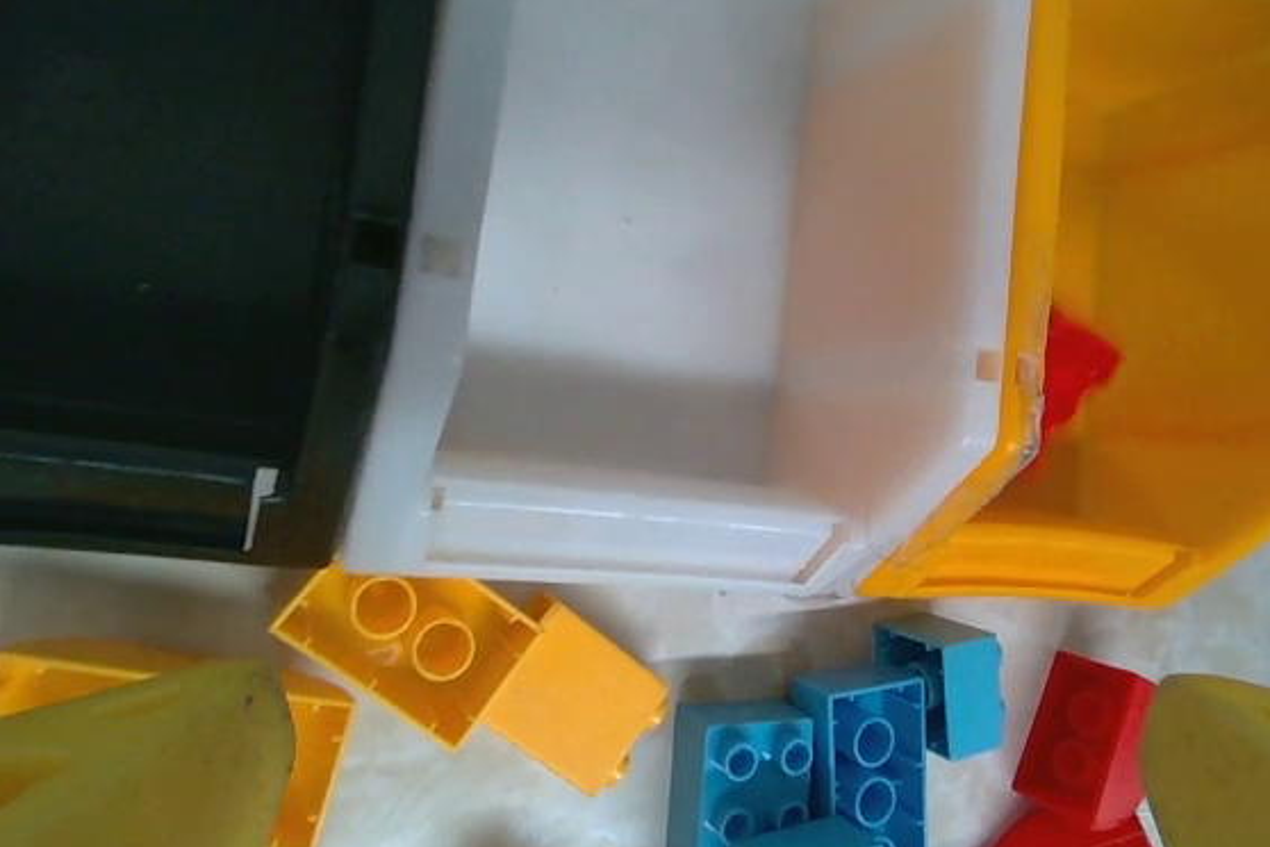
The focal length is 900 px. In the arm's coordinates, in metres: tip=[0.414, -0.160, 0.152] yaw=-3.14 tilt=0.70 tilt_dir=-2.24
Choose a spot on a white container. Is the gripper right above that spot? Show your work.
White container: at (697, 349)
Spot straight below the gripper: (487, 586)
Error right in the picture: about 0.062 m
Error up in the picture: about 0.055 m
Picture right, in the arm's axes = (cos(yaw), sin(yaw)) = (cos(-3.14), sin(-3.14)) = (-1.000, -0.002)
Picture up, in the arm's axes = (-sin(yaw), cos(yaw)) = (0.002, -1.000)
Move = error right * picture right + error up * picture up = 0.062 * (-1.000, -0.002) + 0.055 * (0.002, -1.000) = (-0.062, -0.055) m
Goal = tip + move = (0.414, -0.160) + (-0.062, -0.055) = (0.352, -0.215) m
Length of the move = sqrt((-0.062)^2 + (-0.055)^2) = 0.083 m
Lined up (within 0.02 m)? 0.083 >= 0.02, so no
